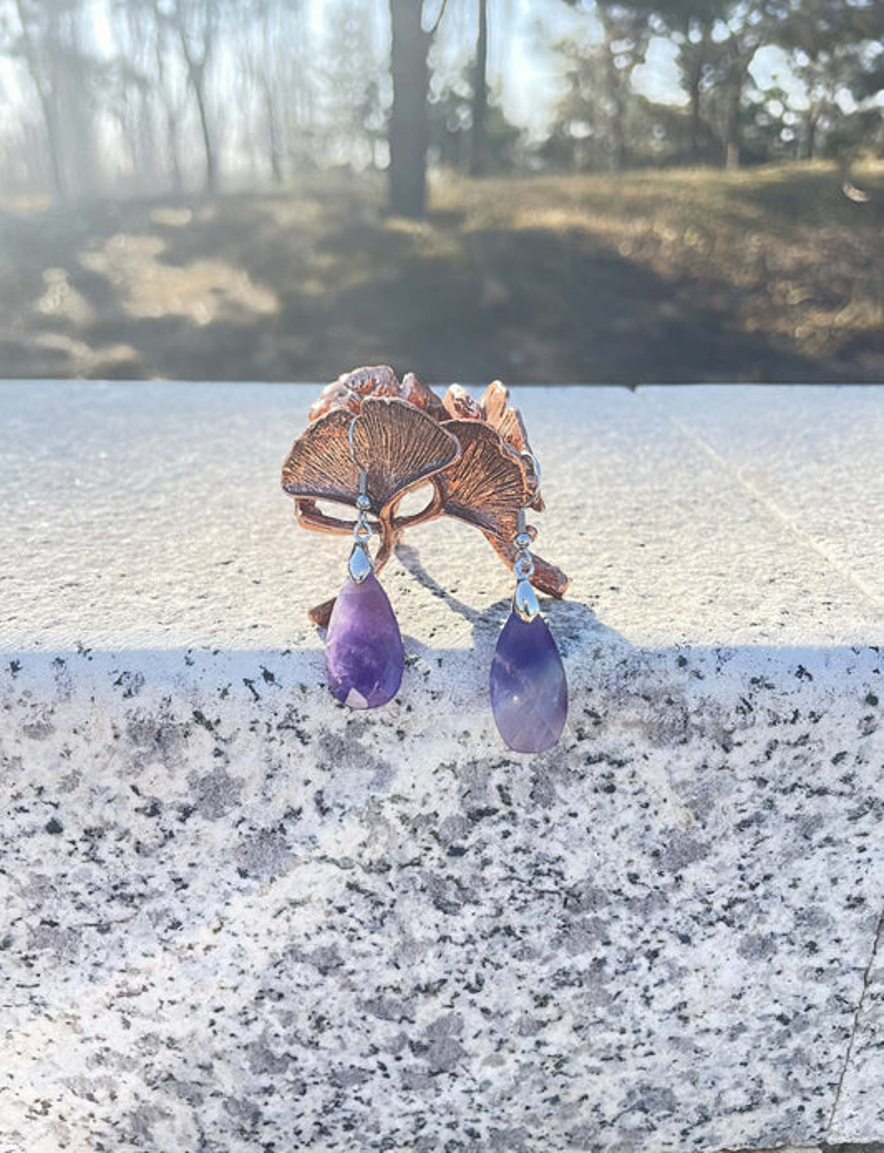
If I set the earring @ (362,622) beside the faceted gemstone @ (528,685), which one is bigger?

That would be the earring.

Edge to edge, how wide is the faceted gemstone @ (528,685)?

Somewhere near 12 mm.

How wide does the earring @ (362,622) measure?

Approximately 11 mm.

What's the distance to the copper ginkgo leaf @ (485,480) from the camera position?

Looks like 226 mm.

